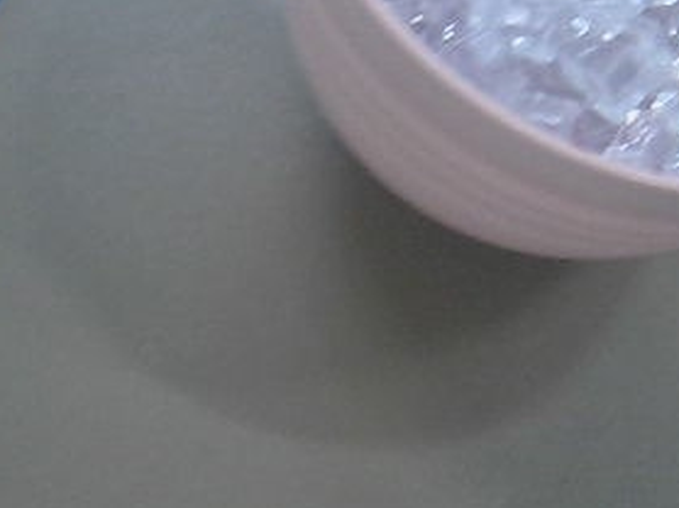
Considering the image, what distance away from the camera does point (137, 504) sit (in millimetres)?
295

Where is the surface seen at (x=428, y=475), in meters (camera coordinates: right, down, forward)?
(0.026, 0.064, 0.327)

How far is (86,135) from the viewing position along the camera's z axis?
34.8cm

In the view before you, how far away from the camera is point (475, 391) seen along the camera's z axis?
1.136 ft

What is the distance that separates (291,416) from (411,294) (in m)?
0.060

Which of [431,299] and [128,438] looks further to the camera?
[431,299]

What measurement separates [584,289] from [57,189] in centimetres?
17.2

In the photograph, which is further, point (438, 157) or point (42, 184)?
point (42, 184)

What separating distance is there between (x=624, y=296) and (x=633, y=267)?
1.3 cm

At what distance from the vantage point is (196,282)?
1.098 ft

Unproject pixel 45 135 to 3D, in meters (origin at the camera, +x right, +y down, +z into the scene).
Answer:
(-0.089, -0.036, 0.343)

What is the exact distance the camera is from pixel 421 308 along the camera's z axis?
13.97 inches

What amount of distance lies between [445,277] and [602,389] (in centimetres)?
6.0

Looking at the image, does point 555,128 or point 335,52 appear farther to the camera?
point 555,128

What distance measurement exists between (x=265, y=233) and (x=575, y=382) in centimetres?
10.7

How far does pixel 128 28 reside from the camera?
37.4 centimetres

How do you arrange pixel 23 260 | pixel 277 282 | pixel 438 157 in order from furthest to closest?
pixel 277 282 > pixel 23 260 > pixel 438 157

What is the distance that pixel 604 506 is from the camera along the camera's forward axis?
1.117ft

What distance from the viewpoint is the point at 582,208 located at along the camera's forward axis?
29.4cm

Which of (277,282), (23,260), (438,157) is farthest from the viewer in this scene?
(277,282)

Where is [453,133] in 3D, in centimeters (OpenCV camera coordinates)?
(2.7, -2.9, 28.6)

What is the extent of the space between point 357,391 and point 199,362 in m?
0.048

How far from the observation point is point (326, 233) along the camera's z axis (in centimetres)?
35.8
